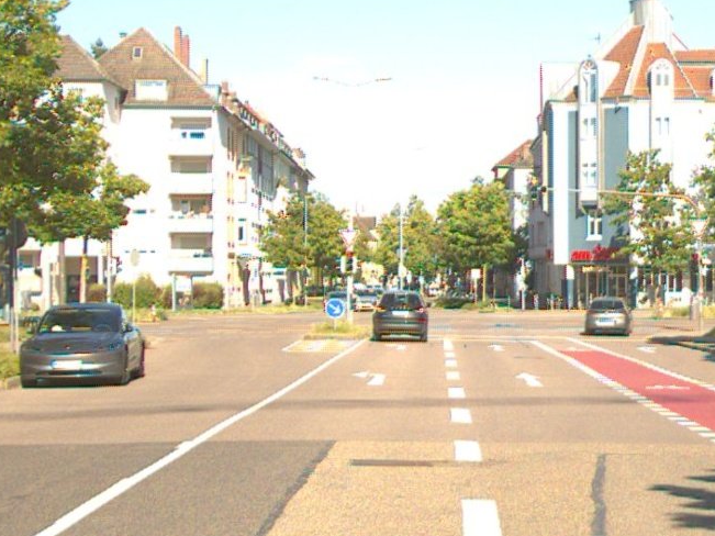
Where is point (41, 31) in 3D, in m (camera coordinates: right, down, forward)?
(-6.07, -4.38, 35.88)

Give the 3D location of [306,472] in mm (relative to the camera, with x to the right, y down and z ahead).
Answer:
(-435, 1704, 15685)

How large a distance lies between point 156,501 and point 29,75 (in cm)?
2167

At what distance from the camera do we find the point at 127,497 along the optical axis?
14.1m

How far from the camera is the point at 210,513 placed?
12940 mm

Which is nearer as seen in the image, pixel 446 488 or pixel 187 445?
pixel 446 488

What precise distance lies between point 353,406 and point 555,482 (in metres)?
10.4

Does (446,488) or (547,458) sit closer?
(446,488)

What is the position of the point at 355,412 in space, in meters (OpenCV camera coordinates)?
(-0.02, 1.82, 23.63)

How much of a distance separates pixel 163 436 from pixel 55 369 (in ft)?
42.9

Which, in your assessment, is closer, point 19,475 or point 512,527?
point 512,527

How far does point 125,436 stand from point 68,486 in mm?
5045

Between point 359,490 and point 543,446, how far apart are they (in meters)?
4.45

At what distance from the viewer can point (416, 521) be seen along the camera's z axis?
40.6 ft

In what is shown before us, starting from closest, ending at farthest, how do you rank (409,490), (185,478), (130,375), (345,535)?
(345,535) < (409,490) < (185,478) < (130,375)

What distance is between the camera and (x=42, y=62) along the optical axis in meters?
35.6

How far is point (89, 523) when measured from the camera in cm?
1249

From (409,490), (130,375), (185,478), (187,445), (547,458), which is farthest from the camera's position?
(130,375)

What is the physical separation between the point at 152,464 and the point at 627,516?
18.2 ft

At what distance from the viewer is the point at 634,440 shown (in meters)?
19.2

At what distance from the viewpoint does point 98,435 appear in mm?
20571

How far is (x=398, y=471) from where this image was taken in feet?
51.4

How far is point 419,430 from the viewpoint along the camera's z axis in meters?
20.7
